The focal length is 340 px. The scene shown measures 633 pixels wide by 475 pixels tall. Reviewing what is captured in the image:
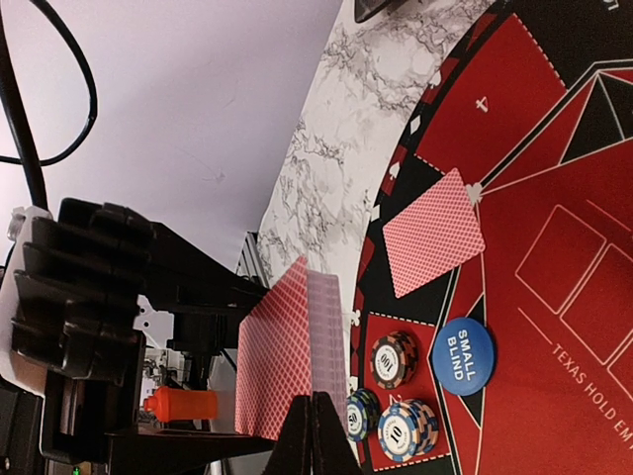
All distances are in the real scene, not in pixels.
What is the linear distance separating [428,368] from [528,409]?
80 millimetres

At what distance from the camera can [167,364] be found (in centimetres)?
127.9

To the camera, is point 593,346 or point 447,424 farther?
point 447,424

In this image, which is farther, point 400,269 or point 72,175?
point 72,175

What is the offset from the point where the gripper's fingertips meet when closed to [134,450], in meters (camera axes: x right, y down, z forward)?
(-0.065, 0.027, 0.002)

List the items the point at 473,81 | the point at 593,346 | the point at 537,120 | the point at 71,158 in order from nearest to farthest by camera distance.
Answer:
the point at 593,346, the point at 537,120, the point at 473,81, the point at 71,158

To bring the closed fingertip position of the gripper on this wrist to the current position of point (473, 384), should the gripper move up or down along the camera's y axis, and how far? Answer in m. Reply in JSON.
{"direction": "down", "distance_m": 0.036}

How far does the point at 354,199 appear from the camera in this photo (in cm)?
33.4

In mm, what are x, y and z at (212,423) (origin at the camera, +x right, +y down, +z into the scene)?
(-254, 497, 785)

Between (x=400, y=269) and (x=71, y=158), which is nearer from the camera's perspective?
(x=400, y=269)

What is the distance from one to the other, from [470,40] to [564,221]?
15.5 centimetres

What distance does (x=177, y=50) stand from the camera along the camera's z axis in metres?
0.448

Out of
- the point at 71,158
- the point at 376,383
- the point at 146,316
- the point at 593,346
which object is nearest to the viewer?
the point at 593,346

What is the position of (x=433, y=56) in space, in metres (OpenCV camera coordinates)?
(0.106, -0.150, 0.249)

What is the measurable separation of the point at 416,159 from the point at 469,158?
2.11 inches

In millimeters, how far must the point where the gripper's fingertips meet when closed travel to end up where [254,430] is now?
57

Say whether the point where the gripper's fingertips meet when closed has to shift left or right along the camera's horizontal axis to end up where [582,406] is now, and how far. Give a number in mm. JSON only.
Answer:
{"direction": "right", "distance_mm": 130}

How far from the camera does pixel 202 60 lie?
469mm

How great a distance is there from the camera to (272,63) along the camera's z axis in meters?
0.498

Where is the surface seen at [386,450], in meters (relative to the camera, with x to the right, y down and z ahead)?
(0.054, 0.150, 0.200)

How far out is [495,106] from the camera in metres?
0.188

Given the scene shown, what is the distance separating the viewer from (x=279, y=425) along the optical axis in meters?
0.112

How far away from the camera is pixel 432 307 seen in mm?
219

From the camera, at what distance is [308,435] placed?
0.073 metres

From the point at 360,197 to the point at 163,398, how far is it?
0.683 meters

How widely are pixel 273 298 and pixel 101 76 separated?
1.675ft

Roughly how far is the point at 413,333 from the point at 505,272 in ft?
0.279
